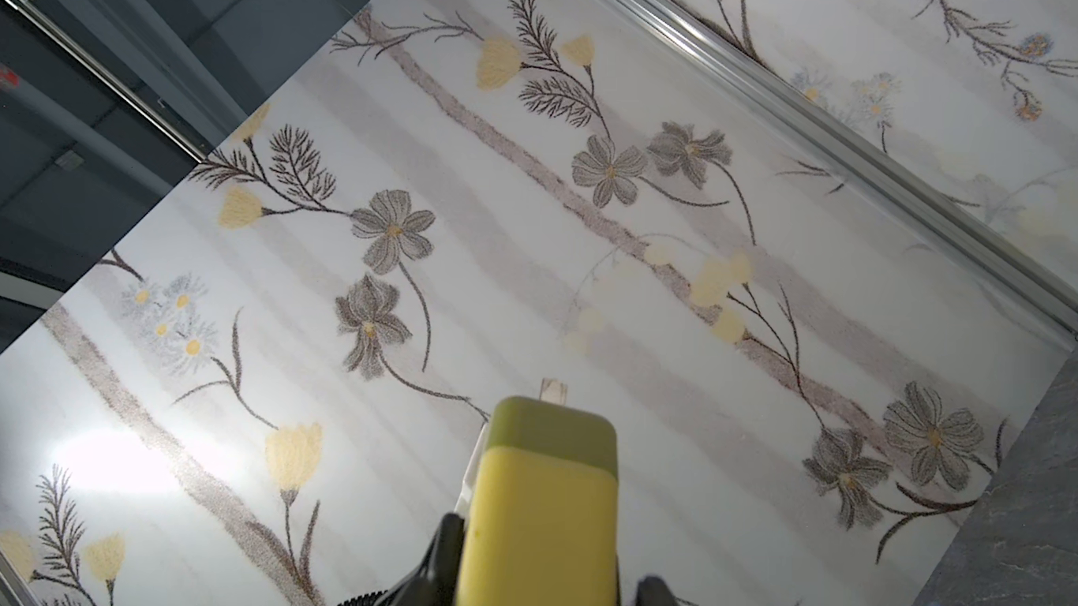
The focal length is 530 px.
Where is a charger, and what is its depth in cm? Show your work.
Position in the image: (537, 554)
Opposite edges: (463, 551), (618, 580)
Span in the image = √((618 - 463)² + (580 - 551)²) = 158 px
Actual span ≈ 2.6 cm
Distance from the camera = focal length × actual span / span in the image = 530 × 2.6 / 158 = 8.7 cm
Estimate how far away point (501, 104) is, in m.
0.731
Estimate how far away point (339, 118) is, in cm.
74.2
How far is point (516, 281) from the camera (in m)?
0.671
